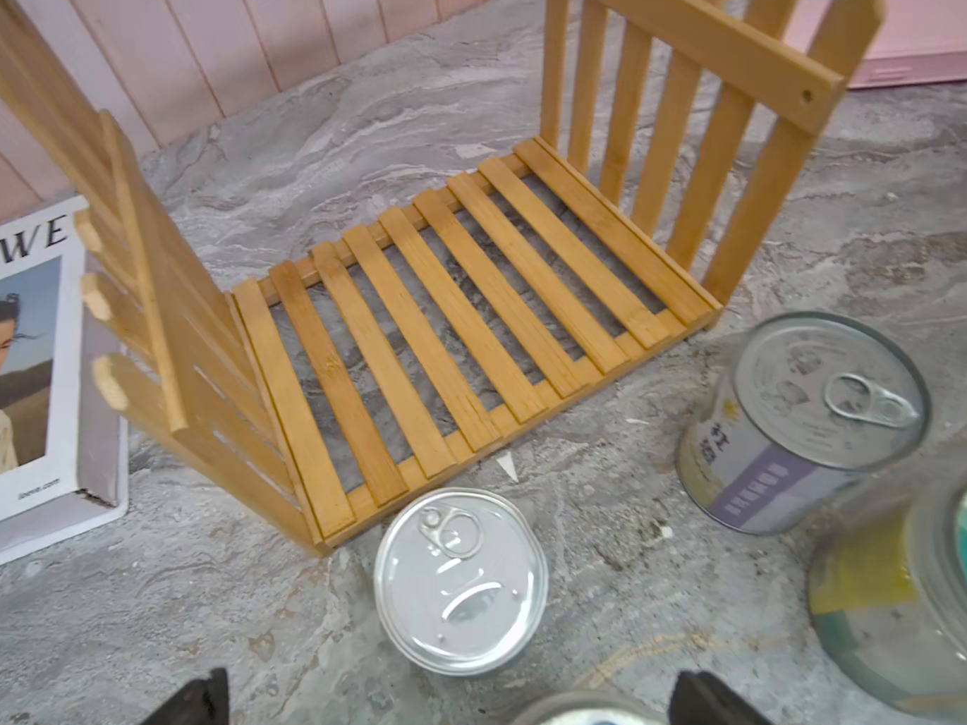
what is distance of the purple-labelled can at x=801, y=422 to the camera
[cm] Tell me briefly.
From where the picture was taken, the purple-labelled can at x=801, y=422 is about 19.9cm away.
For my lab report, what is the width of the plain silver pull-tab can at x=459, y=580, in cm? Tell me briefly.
The real-world width of the plain silver pull-tab can at x=459, y=580 is close to 7.5cm.
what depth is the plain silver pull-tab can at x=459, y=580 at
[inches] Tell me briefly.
From the lens, the plain silver pull-tab can at x=459, y=580 is about 8.1in away.
